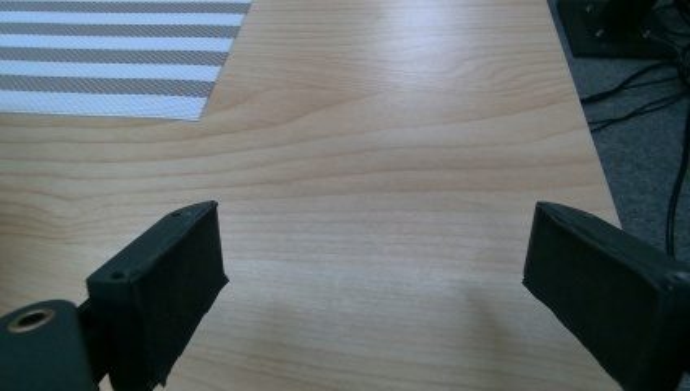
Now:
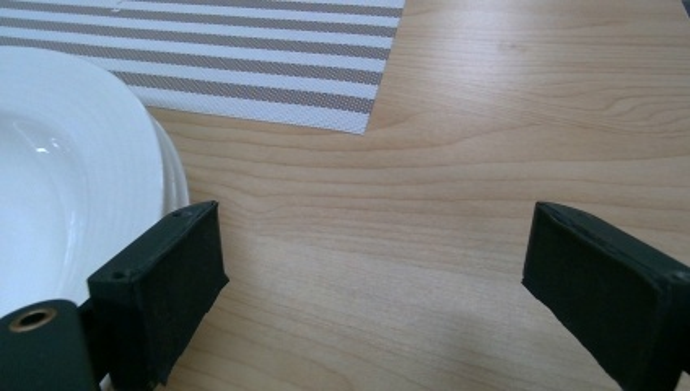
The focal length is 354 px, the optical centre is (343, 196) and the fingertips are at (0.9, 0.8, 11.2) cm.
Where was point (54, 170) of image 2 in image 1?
out of view
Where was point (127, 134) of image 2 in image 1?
out of view
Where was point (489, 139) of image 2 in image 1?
[329, 112]
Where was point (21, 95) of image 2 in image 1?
out of view
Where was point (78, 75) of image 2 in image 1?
out of view
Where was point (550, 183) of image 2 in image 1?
[389, 152]
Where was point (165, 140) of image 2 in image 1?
out of view
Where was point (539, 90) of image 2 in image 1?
[387, 57]
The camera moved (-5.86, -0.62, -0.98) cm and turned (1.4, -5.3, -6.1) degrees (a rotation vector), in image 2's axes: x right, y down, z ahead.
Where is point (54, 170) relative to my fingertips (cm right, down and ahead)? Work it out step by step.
Same point in image 1: out of view, so can't triangulate
Depth ≈ 14.1 cm
Right of the camera = (x - centre x) * depth / focal length = (54 - 343) * 14.1 / 354 = -11.5 cm
Down from the camera = (y - centre y) * depth / focal length = (170 - 196) * 14.1 / 354 = -1.0 cm
From the fingertips = (right, down, depth) - fingertips = (-11.5, -1.0, 14.1) - (0.9, 0.8, 11.2) = (-12.4, -1.8, 2.9) cm
Between the fingers? no
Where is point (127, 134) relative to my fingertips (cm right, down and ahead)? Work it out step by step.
Same point in image 1: out of view, so can't triangulate
Depth ≈ 12.4 cm
Right of the camera = (x - centre x) * depth / focal length = (127 - 343) * 12.4 / 354 = -7.6 cm
Down from the camera = (y - centre y) * depth / focal length = (134 - 196) * 12.4 / 354 = -2.2 cm
From the fingertips = (right, down, depth) - fingertips = (-7.6, -2.2, 12.4) - (0.9, 0.8, 11.2) = (-8.5, -3.0, 1.2) cm
Between the fingers? no
